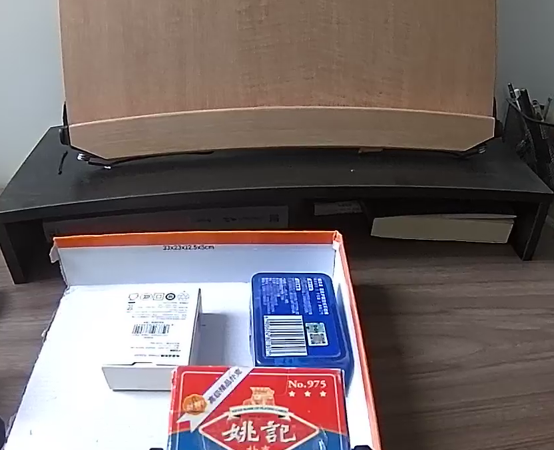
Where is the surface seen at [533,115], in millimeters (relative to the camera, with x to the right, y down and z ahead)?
(294, -141, 517)

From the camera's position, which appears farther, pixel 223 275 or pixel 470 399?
pixel 223 275

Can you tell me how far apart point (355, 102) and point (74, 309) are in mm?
298

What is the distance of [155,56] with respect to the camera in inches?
16.10

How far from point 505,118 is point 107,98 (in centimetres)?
47.6

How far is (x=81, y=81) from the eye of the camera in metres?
0.408

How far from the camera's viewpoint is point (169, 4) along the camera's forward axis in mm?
396

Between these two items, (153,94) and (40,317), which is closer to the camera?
(40,317)

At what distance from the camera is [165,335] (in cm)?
31.5

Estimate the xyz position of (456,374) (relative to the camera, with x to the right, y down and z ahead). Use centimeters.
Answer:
(12.9, 10.1, 32.6)

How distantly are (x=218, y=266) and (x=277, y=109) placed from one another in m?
0.143

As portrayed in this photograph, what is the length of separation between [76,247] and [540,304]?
397 mm

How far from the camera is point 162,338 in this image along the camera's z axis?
1.028 ft

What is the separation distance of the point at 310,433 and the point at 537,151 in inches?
20.94

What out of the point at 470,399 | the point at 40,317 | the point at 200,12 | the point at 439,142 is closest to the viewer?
the point at 470,399

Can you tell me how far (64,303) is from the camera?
0.385 m

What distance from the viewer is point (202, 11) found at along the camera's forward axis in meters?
0.401

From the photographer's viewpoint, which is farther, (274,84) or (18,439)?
(274,84)

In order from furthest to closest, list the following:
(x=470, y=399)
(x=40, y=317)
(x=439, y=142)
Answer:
(x=439, y=142), (x=40, y=317), (x=470, y=399)

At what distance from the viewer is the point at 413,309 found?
38.3 centimetres

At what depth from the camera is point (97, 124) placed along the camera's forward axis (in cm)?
40.8

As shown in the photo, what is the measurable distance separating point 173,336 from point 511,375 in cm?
24.4

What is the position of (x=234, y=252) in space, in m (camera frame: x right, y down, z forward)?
(-0.033, 0.021, 0.388)
